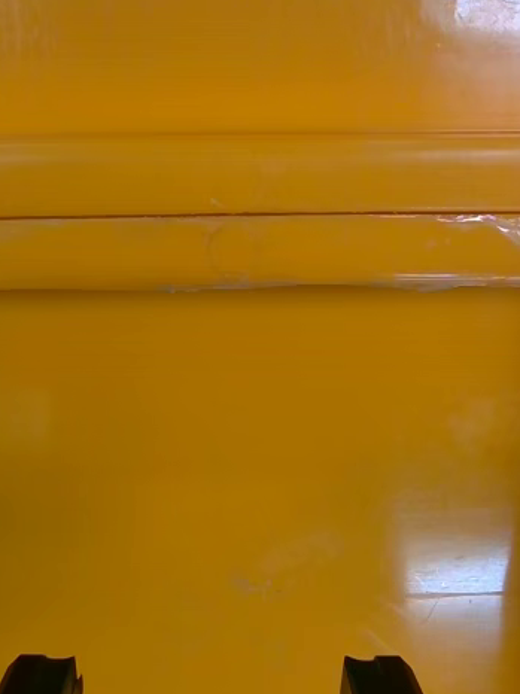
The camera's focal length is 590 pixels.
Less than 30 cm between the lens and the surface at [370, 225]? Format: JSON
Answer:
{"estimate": true}
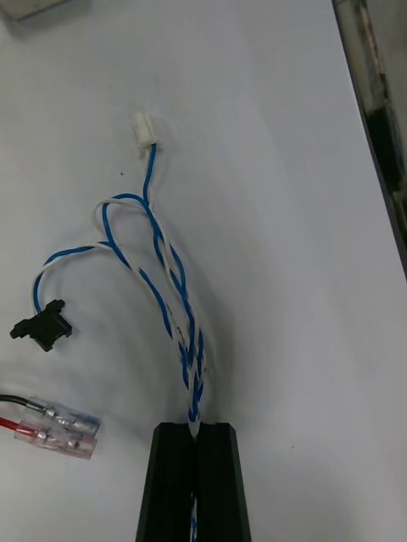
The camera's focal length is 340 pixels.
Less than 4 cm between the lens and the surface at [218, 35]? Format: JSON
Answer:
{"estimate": false}
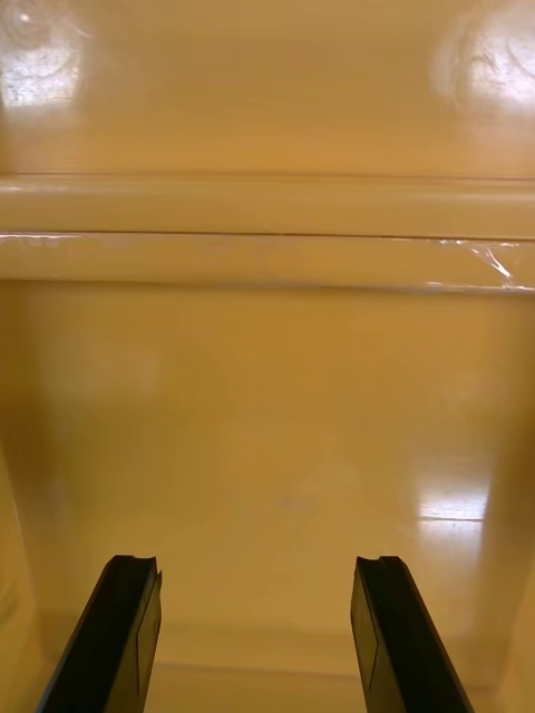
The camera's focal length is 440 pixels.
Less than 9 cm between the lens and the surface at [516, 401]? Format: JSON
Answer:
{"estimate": false}
